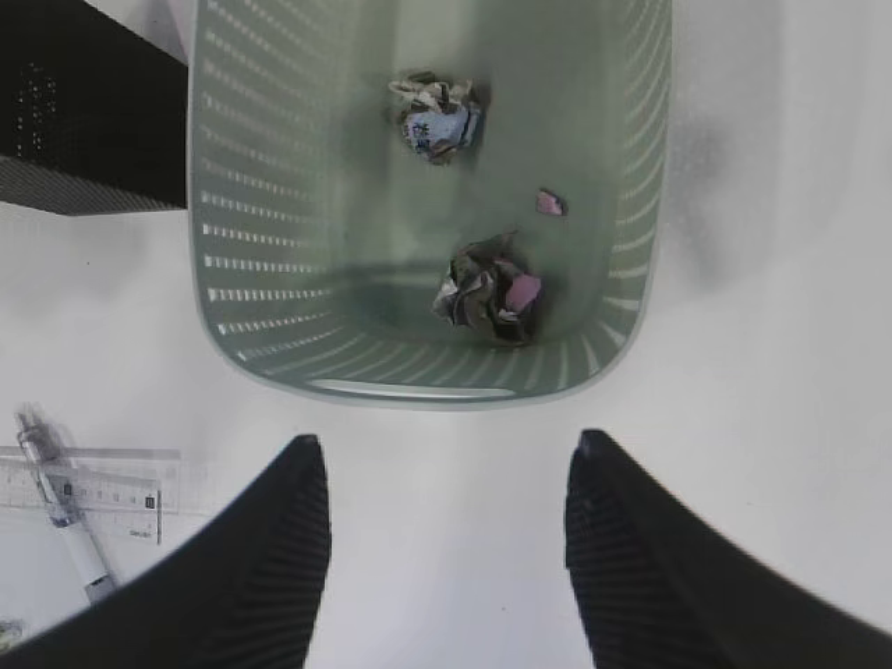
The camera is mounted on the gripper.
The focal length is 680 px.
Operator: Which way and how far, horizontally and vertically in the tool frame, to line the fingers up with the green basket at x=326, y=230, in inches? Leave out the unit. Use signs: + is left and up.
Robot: 1.9, -0.9
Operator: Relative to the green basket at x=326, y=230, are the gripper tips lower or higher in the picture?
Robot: lower
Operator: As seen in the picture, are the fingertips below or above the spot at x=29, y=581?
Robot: above
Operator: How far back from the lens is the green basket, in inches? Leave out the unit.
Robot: 12.2
